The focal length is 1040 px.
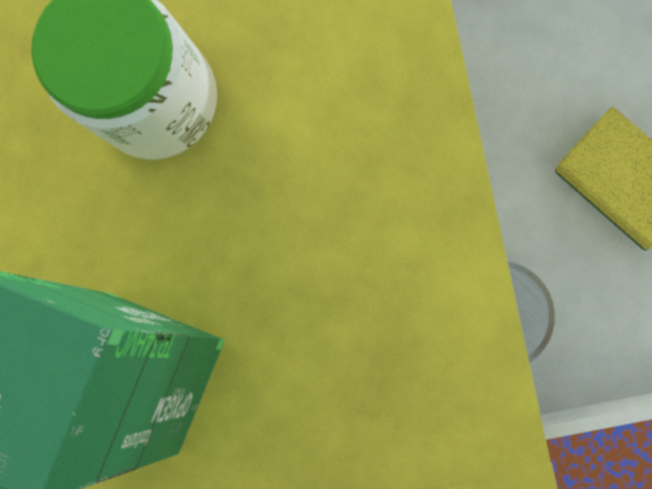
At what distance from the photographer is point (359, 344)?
595 mm

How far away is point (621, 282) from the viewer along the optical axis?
2.369ft

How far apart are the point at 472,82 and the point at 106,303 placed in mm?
346

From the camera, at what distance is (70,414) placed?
0.393 metres

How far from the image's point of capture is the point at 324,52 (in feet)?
2.021

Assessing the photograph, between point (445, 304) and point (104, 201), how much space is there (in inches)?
8.30

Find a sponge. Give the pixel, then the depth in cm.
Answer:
(630, 179), 70.2 cm

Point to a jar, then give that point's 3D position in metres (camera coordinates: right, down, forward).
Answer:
(123,68), at (-0.099, -0.086, 0.514)

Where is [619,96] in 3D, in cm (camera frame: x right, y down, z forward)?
(21.0, -10.6, 73.7)

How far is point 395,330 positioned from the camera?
59.3 cm

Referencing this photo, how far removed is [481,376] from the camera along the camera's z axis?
58.5 cm

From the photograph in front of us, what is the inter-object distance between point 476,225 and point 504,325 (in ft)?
0.195

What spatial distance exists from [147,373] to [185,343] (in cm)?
5.0

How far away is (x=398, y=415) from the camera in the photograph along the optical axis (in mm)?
588

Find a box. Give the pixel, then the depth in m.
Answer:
[65,382], 0.394 m

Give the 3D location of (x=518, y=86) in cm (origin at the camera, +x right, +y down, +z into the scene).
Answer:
(13.8, -11.4, 74.6)

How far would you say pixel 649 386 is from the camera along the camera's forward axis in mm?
712
